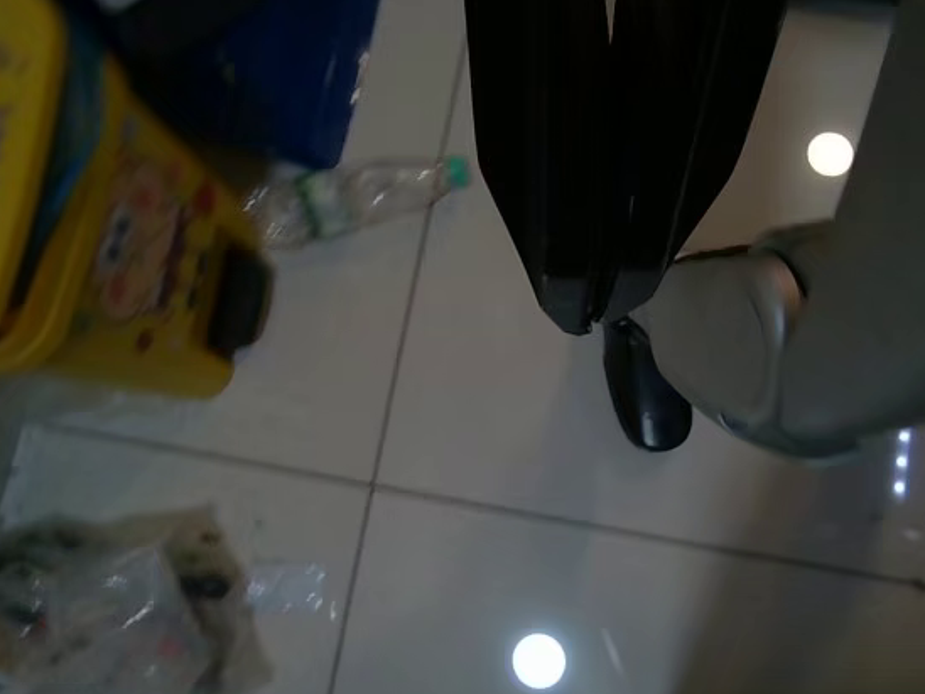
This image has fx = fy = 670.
Question: Suppose the camera were aimed squarely at the bottle at (316, 206). Which way, left or right, should it pan to center the green cap at (458, 173)?
a) right
b) left
Answer: a

Question: As the camera sees it, on which side, left or right, is the bottle at (316, 206) free to be touched without a sideways swipe also catching the green cap at (458, 173)?
a) left
b) right
Answer: a

